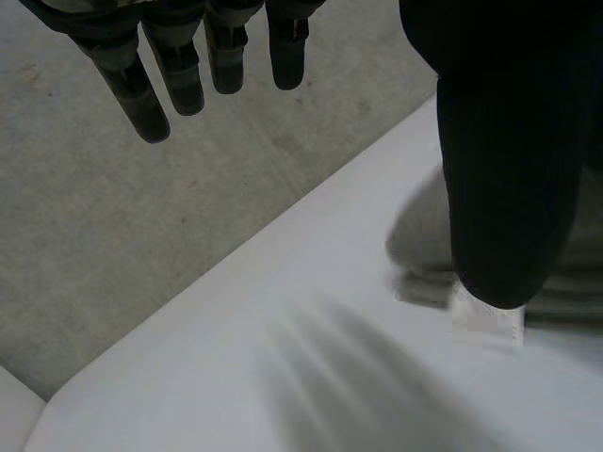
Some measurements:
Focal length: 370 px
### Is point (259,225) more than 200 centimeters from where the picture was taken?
no

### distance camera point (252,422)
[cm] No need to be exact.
~27 centimeters

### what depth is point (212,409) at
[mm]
~316 millimeters

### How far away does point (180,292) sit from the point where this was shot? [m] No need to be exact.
~0.67 meters

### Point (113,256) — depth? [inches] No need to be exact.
~24 inches

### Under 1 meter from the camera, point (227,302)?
yes

